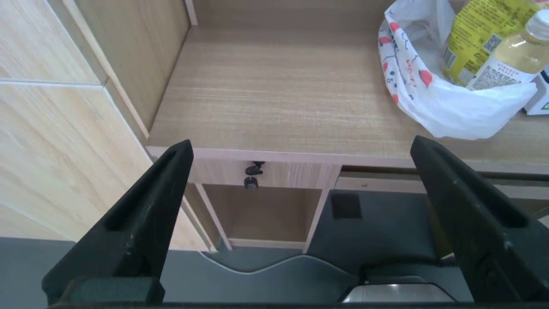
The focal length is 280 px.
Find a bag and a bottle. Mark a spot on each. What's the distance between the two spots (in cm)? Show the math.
Bag: at (460, 112), depth ≈ 36.7 cm
Bottle: at (515, 63), depth ≈ 34.6 cm
Gap in the image plane ≈ 8.0 cm
Depth gap = 36.7 - 34.6 = 2.1 cm
Distance = sqrt(gap in the image plane^2 + depth gap^2) = sqrt(8.0^2 + 2.1^2) = 8.3 cm
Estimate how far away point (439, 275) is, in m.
0.966
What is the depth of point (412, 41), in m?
0.547
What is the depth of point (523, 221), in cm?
8.2
